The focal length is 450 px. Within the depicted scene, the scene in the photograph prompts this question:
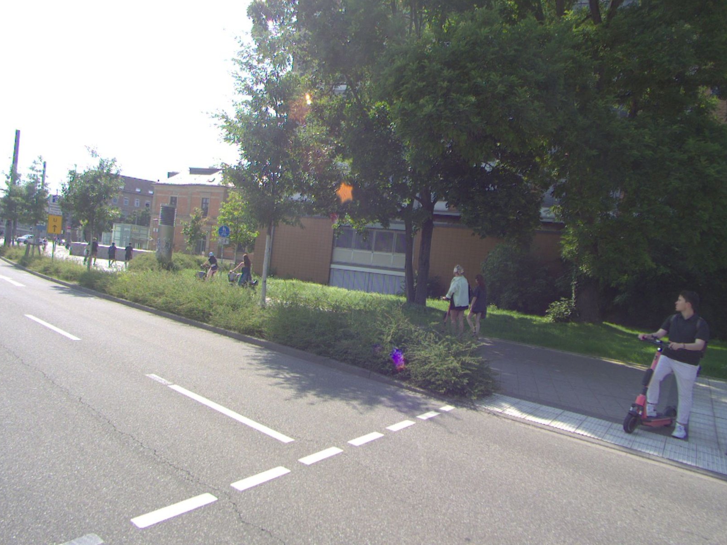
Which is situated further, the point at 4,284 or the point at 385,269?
the point at 385,269

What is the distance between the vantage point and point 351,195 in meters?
16.4

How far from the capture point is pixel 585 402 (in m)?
7.01

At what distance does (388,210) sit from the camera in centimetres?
1777

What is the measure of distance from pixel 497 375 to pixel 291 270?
25891 mm

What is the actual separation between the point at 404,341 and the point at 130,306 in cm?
919

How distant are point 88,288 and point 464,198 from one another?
1341 centimetres

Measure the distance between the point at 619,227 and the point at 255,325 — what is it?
31.4 feet

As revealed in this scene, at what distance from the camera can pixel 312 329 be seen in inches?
333

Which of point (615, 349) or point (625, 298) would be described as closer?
point (615, 349)

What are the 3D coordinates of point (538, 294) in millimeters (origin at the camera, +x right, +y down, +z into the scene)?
(9116, 1081, 23515)

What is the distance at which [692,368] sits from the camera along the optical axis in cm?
573

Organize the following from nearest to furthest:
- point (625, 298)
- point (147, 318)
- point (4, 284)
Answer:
point (147, 318) → point (4, 284) → point (625, 298)

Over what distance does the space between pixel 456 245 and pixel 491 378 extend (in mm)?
21141

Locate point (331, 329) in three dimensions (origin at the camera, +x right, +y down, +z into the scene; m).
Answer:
(-0.58, 1.02, 8.21)

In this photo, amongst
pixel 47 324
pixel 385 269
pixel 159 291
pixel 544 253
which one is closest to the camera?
pixel 47 324

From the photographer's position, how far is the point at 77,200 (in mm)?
17235

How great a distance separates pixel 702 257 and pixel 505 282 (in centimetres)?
1183

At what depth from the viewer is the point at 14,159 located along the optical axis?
40.5 meters

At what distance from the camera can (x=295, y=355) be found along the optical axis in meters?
8.30

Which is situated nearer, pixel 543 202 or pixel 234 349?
pixel 234 349

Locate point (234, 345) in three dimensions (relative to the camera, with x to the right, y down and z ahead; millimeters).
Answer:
(-2530, 1379, 8696)

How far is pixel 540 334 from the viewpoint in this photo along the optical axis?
1364 cm
